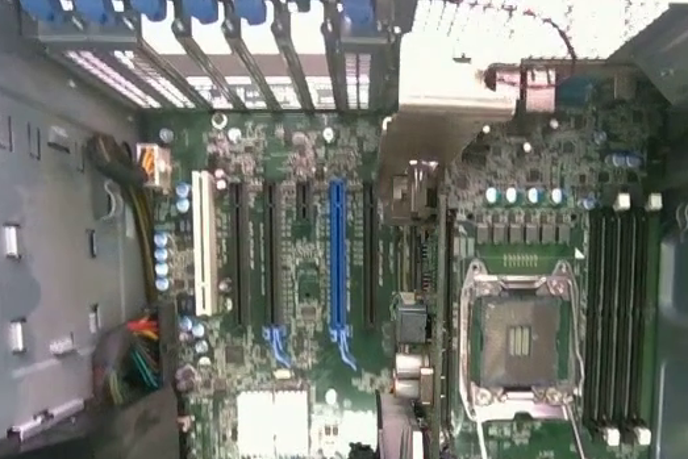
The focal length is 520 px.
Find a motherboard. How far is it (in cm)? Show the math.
Location: (296, 286)
Endpoints: (175, 299), (654, 302)
Apparent span = √((654 - 175)² + (302 - 299)²) = 479 px
Physical span ≈ 30.6 cm
Depth = focal length × physical span / apparent span = 520 × 30.6 / 479 = 33.2 cm
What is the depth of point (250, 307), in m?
0.327
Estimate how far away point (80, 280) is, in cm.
25.5
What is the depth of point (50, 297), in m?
0.230
